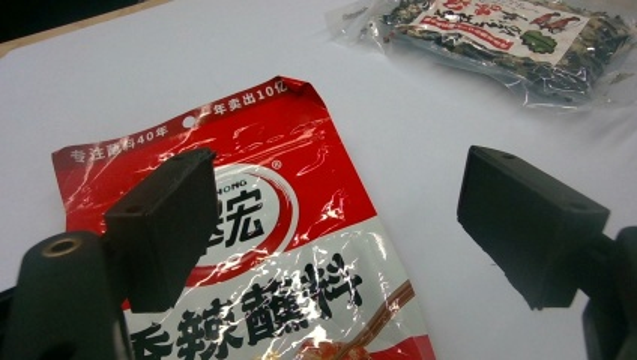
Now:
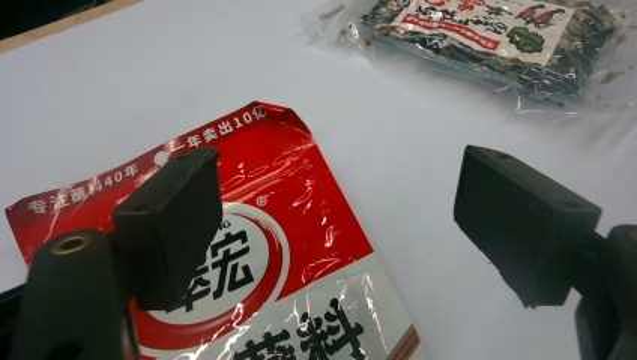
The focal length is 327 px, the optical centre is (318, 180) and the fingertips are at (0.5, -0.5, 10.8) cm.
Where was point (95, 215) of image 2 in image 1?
[126, 168]
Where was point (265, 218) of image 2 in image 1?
[278, 179]
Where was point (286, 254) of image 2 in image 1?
[295, 212]
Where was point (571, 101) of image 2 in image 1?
[579, 97]
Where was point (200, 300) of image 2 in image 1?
[213, 247]
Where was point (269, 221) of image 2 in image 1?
[282, 182]
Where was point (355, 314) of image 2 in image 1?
[355, 267]
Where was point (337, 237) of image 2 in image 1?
[343, 200]
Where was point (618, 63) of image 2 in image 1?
[628, 66]
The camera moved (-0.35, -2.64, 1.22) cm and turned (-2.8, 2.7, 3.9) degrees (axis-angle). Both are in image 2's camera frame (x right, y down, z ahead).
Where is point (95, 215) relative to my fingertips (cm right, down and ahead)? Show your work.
In image 1: (126, 168)
Lens distortion: small
With the camera's turn undone = (126, 168) rotated by (2.8, -2.7, -3.9) degrees = (103, 165)
Shift in y = 165 − 215 = -50 px
Pixels from centre = 165 − 180 = -15 px
Depth = (focal length × move down − pixels from centre × move ahead) / shift = (327 × (-2.64) − (-15) × 1.22) / (-50) = (-863.28 − (-18.3)) / (-50) = -844.98 / (-50) = 16.9 cm
Right of the camera ≈ -11.7 cm
Down from the camera ≈ 1.9 cm
From the fingertips = (right, down, depth) − fingertips = (-11.7, 1.9, 16.9) − (0.5, -0.5, 10.8) = (-12.2, 2.4, 6.1) cm
Between the fingers? no
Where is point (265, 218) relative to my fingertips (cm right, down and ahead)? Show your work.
In image 1: (278, 179)
Lens distortion: small
With the camera's turn undone = (278, 179) rotated by (2.8, -2.7, -3.9) degrees = (262, 166)
Shift in y = 166 − 218 = -52 px
Pixels from centre = 166 − 180 = -14 px
Depth = (focal length × move down − pixels from centre × move ahead) / shift = (327 × (-2.64) − (-14) × 1.22) / (-52) = (-863.28 − (-17.08)) / (-52) = -846.2 / (-52) = 16.3 cm
Right of the camera = (x − centre x) × depth / focal length = (265 − 318) × 16.3 / 327 = -2.6 cm
Down from the camera = (y − centre y) × depth / focal length = (218 − 180) × 16.3 / 327 = 1.9 cm
From the fingertips = (right, down, depth) − fingertips = (-2.6, 1.9, 16.3) − (0.5, -0.5, 10.8) = (-3.1, 2.4, 5.5) cm
Between the fingers? no
